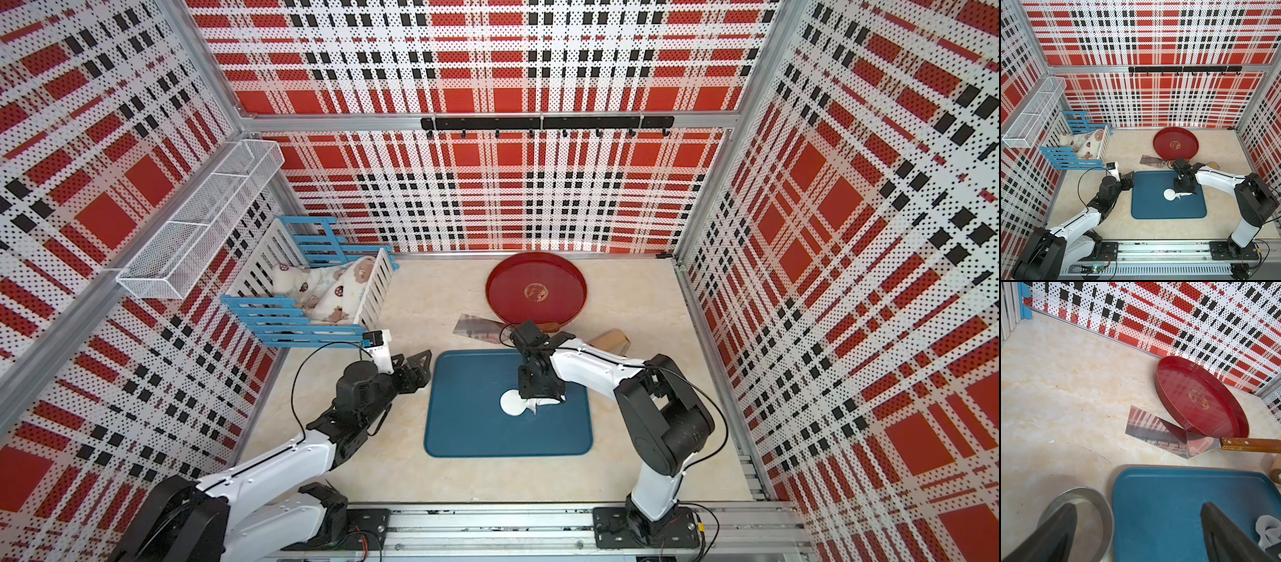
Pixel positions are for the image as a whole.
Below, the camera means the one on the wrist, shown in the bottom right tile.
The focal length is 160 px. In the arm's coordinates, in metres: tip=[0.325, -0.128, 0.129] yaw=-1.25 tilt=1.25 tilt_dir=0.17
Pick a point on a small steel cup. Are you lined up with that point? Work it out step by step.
Small steel cup: at (1105, 525)
Going straight down, the gripper lands at: (1093, 542)
Gap right in the image ≈ 0.009 m
Gap up in the image ≈ 0.014 m
Image right, in the arm's axes = (cos(yaw), sin(yaw)) = (cos(-1.25), sin(-1.25)) = (0.315, -0.949)
Image up, in the arm's axes = (-sin(yaw), cos(yaw)) = (0.949, 0.315)
Move = gap right × image right + gap up × image up = 0.009 × (0.315, -0.949) + 0.014 × (0.949, 0.315) = (0.016, -0.004) m
New position = tip + move = (0.325, -0.128) + (0.016, -0.004) = (0.341, -0.132) m
Distance to move = √(0.016² + (-0.004)²) = 0.016 m
Lined up (within 0.02 m)? 0.016 < 0.02, so yes
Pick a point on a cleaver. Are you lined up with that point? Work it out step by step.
Cleaver: at (1158, 431)
Going straight down, the gripper lands at: (1093, 542)
Gap right in the image ≈ 0.095 m
Gap up in the image ≈ 0.172 m
Image right, in the arm's axes = (cos(yaw), sin(yaw)) = (cos(-1.25), sin(-1.25)) = (0.315, -0.949)
Image up, in the arm's axes = (-sin(yaw), cos(yaw)) = (0.949, 0.315)
Move = gap right × image right + gap up × image up = 0.095 × (0.315, -0.949) + 0.172 × (0.949, 0.315) = (0.193, -0.036) m
New position = tip + move = (0.325, -0.128) + (0.193, -0.036) = (0.518, -0.164) m
Distance to move = √(0.193² + (-0.036)²) = 0.196 m
Lined up (within 0.02 m)? 0.196 ≥ 0.02, so no
